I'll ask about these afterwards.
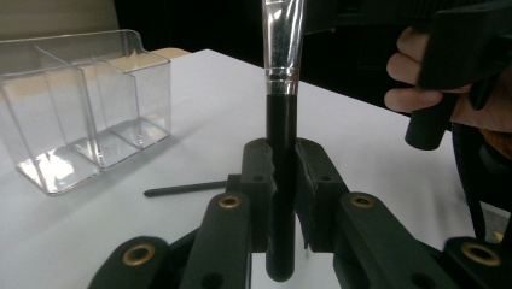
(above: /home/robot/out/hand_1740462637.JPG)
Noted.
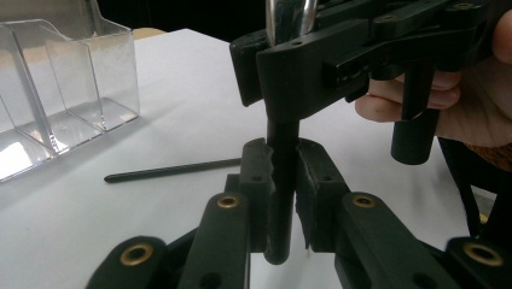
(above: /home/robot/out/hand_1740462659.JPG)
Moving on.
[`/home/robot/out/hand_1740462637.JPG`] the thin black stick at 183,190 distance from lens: 231 millimetres
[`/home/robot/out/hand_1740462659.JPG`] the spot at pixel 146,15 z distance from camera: 1150 millimetres
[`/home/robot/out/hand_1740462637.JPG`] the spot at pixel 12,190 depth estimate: 203 millimetres
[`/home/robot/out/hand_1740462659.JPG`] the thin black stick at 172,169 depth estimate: 213 millimetres
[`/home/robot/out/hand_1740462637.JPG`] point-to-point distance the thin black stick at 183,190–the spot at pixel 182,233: 44 millimetres
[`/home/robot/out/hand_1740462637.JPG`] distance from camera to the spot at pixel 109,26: 1432 millimetres
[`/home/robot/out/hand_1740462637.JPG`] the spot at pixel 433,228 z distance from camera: 247 millimetres
